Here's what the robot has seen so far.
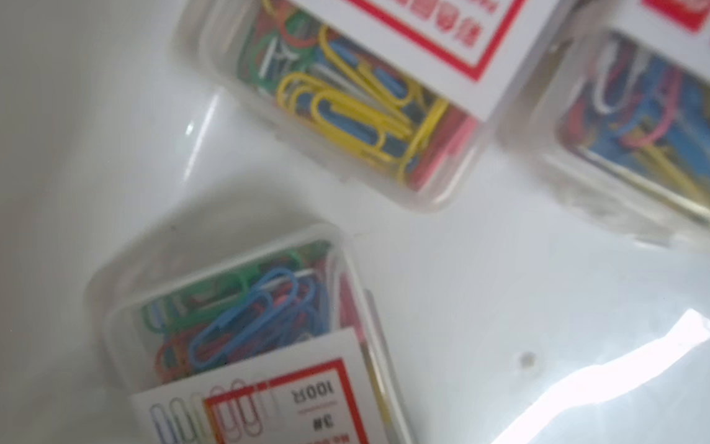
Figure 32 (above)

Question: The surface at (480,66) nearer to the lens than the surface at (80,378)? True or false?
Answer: True

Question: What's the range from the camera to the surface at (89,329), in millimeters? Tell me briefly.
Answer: Roughly 99 mm from the viewpoint.

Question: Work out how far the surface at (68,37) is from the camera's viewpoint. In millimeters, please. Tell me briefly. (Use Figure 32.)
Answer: Roughly 91 mm.

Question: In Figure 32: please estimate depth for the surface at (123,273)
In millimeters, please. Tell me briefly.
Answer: Approximately 96 mm.

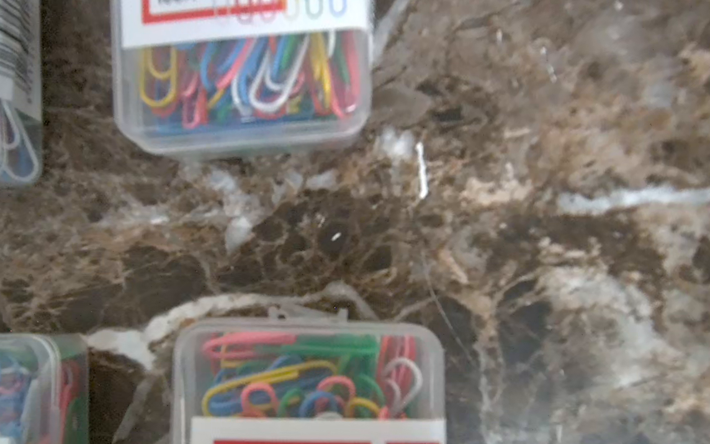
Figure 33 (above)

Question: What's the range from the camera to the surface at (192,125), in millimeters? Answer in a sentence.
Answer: The camera is 85 mm from the surface at (192,125).

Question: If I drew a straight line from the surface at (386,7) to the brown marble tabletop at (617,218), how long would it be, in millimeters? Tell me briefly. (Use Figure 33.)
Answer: About 71 mm, straight-line.

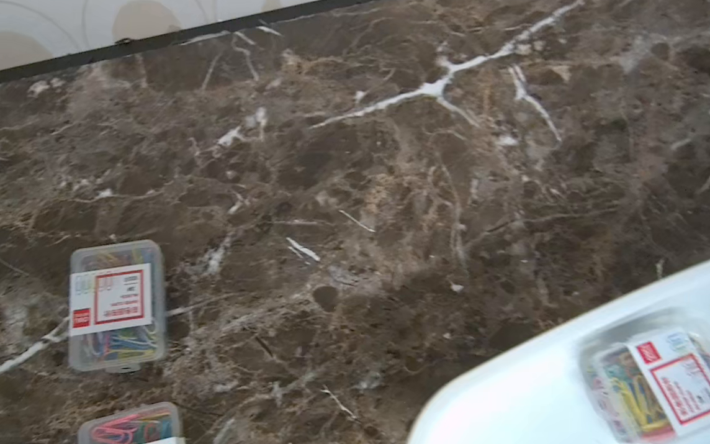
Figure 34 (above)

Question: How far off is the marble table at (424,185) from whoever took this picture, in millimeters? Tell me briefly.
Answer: Approximately 308 mm.

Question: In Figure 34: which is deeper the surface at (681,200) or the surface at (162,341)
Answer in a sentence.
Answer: The surface at (681,200) is the farther one.

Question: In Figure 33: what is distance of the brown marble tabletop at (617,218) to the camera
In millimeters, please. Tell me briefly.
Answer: Estimated at 105 mm.

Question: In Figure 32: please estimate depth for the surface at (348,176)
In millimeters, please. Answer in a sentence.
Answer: That's 92 mm.

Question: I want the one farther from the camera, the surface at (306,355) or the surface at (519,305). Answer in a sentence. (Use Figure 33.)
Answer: It's the surface at (519,305).

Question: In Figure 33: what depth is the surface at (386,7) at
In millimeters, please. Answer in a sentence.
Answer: It's 109 mm away.

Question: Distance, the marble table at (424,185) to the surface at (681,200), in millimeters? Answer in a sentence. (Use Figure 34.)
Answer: It comes to 179 mm.

